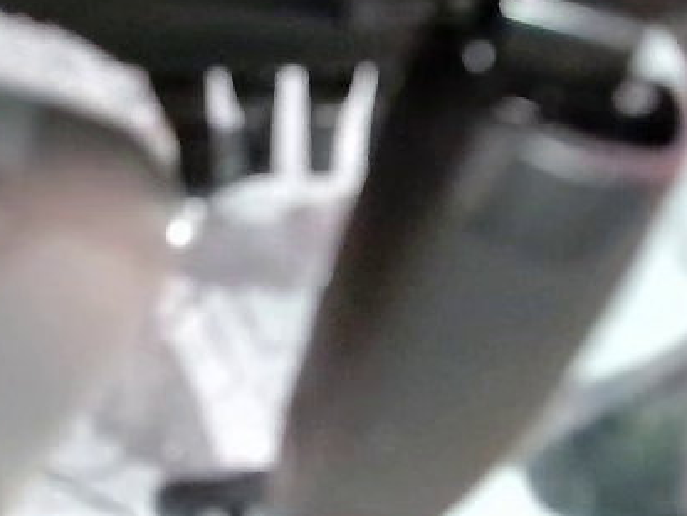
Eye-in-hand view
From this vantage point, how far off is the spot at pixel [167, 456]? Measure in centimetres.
48

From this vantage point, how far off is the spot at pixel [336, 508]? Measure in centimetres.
9

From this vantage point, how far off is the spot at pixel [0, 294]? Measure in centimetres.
7

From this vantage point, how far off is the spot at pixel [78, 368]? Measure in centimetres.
9

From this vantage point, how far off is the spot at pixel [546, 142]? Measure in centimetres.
5

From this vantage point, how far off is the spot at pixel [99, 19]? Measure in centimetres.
6

